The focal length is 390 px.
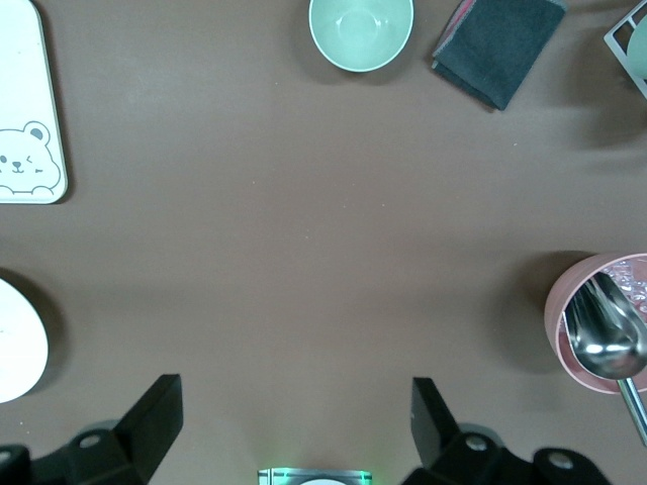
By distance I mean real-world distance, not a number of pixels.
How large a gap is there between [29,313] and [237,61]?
473 millimetres

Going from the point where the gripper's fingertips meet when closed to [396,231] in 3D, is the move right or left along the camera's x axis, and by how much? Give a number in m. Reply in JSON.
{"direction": "right", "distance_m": 0.112}

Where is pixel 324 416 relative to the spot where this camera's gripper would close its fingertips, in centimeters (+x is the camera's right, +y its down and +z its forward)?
(0.7, 22.4, 47.6)

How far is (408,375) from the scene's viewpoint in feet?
2.031

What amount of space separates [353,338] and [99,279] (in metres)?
0.396

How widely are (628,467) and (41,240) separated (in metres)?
1.005

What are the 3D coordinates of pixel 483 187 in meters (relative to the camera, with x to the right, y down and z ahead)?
(0.220, -0.079, 0.544)

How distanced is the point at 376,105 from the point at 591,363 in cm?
45.1

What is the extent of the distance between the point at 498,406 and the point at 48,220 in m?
0.751

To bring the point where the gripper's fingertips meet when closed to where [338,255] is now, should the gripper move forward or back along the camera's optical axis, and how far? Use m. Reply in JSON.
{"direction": "forward", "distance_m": 0.408}

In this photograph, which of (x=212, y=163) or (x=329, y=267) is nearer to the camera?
(x=212, y=163)

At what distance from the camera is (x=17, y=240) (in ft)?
1.881

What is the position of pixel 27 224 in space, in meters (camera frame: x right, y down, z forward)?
(-0.437, -0.028, 0.567)

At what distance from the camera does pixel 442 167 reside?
53.8 centimetres

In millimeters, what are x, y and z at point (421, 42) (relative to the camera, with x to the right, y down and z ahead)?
(122, -259, 500)

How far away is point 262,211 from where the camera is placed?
55.7 centimetres

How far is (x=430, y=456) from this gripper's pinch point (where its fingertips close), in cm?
6.2

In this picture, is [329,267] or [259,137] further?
[329,267]

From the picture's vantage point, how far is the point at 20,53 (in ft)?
1.663

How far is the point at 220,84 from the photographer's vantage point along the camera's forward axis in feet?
1.690

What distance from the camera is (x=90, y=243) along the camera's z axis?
0.573 m

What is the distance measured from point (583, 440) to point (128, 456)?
765 mm

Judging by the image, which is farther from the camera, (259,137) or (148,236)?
(148,236)

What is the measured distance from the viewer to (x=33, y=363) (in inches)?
23.45

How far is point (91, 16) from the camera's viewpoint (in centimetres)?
49.7

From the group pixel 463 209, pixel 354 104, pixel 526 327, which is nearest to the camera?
pixel 354 104

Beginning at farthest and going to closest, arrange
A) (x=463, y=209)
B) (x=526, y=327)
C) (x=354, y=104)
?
(x=526, y=327)
(x=463, y=209)
(x=354, y=104)
